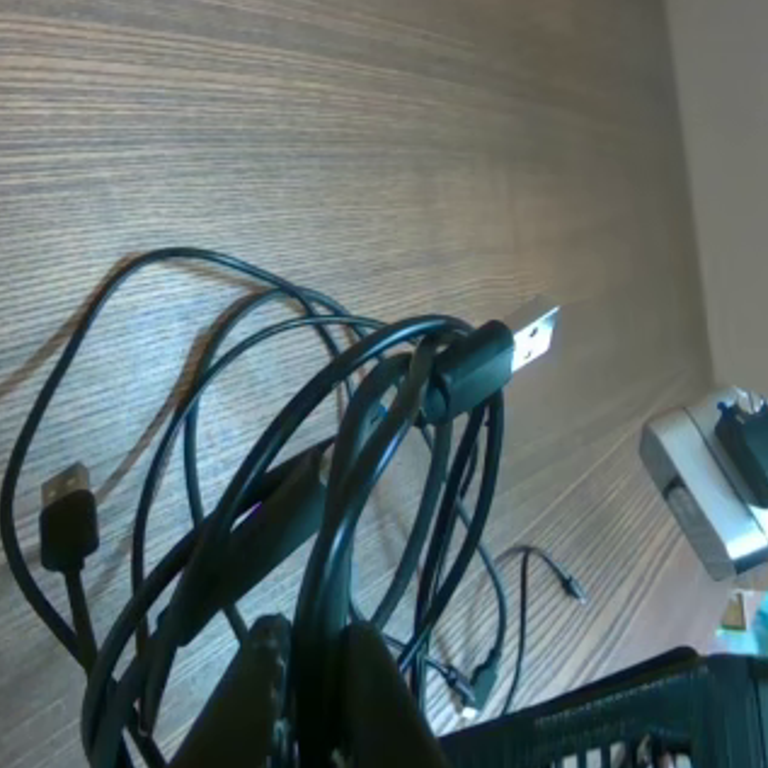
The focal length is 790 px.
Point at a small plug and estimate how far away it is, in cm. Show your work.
Position in the image: (69, 509)
Edges: (69, 468), (69, 570)
Apparent size = 570 − 468 = 102 px
Real size ≈ 3.0 cm
Distance = focal length × real size / apparent size = 790 × 3.0 / 102 = 23.2 cm
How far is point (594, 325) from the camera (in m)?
0.59
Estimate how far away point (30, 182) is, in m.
0.23
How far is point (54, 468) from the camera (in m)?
0.23
